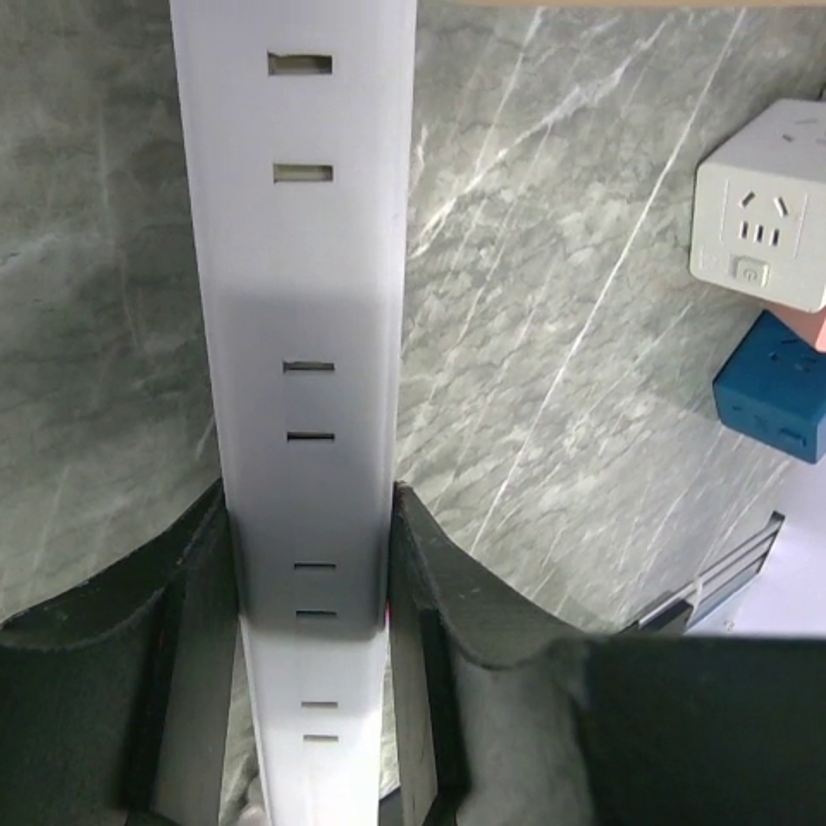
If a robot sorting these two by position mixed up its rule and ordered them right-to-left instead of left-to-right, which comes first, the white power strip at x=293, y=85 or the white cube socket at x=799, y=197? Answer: the white cube socket
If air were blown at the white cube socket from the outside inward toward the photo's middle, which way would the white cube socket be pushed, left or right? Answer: left
